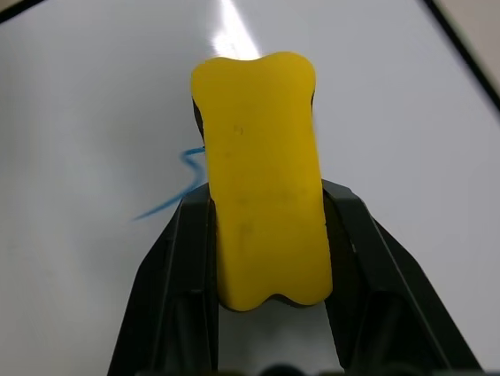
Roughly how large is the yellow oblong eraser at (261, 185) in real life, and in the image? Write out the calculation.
True size ≈ 5.9 cm
Edges: (251, 60), (271, 295)
Size in the image = √((271 - 251)² + (295 - 60)²) = 236 px
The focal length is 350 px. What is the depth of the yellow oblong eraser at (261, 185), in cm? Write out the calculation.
Depth = focal length × true size / size in the image = 350 × 5.9 / 236 = 8.8 cm
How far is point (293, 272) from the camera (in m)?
0.076
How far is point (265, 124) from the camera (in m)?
0.088
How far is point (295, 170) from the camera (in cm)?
8.4
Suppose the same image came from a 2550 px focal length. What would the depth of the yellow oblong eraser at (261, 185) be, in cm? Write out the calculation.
Depth = focal length × true size / size in the image = 2550 × 5.9 / 236 = 63.8 cm
